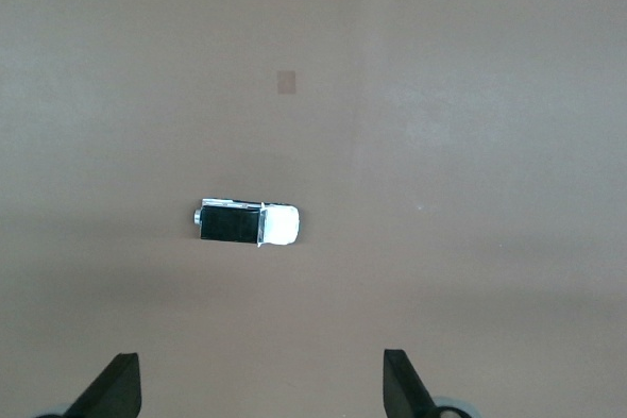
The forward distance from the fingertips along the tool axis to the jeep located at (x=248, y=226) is 346 millimetres.
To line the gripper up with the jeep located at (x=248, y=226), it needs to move 42 millimetres to the left.
